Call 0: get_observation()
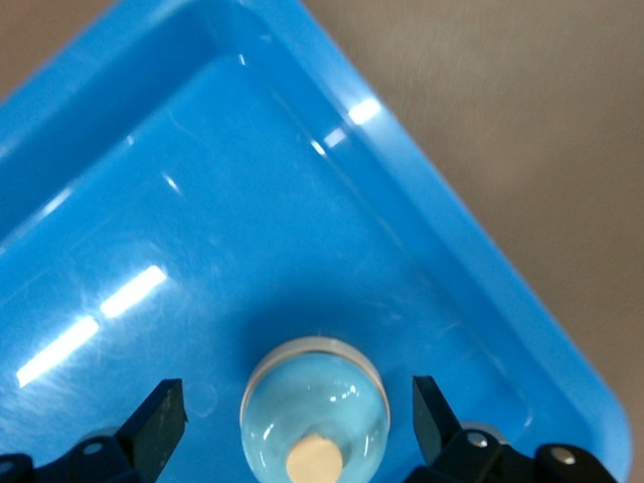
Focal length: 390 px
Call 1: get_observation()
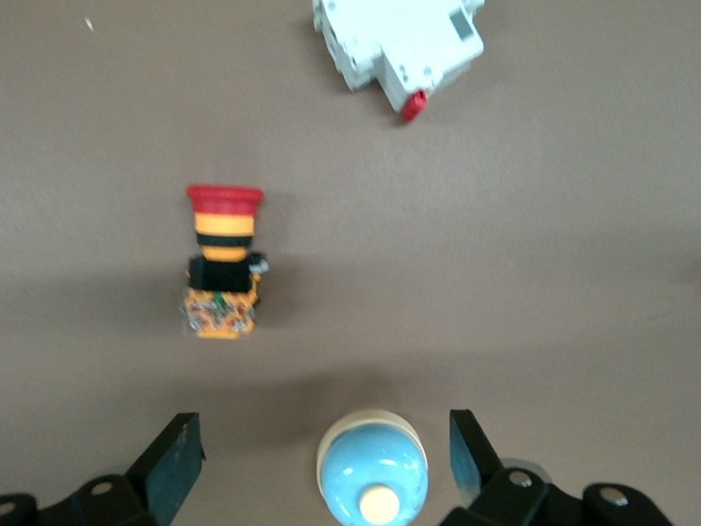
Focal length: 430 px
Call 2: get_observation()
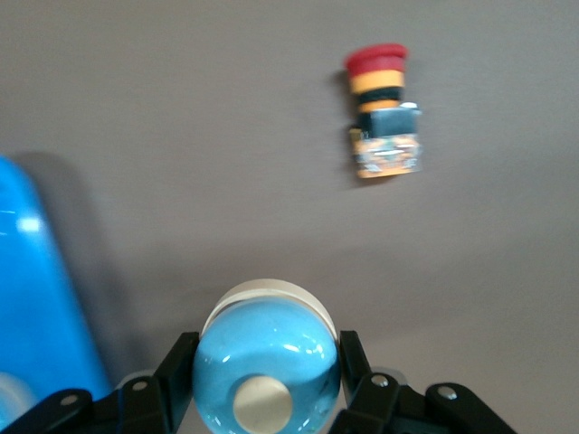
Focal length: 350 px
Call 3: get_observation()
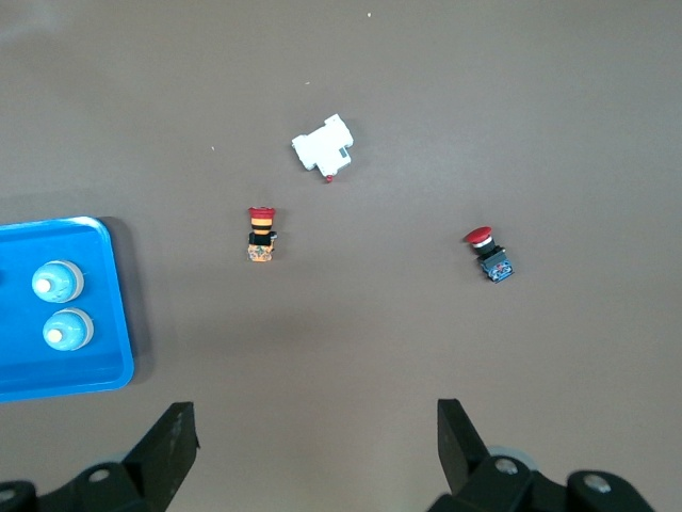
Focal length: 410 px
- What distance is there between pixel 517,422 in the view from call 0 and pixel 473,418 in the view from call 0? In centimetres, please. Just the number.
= 1.9
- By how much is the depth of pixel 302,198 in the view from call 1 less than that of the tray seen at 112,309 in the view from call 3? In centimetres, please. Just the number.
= 39.6
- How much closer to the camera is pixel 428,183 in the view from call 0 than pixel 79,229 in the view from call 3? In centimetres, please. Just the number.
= 47.0
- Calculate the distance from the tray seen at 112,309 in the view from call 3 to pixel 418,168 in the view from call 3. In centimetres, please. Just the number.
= 51.2
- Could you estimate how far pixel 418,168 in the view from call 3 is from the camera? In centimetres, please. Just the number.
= 60.4
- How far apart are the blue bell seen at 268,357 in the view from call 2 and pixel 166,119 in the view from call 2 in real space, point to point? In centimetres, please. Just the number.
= 17.8
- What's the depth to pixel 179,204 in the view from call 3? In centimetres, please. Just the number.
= 61.2
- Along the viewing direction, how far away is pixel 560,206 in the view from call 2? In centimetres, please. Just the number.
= 24.2
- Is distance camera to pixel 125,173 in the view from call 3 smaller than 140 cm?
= Yes.
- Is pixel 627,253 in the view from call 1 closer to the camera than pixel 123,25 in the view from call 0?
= No.
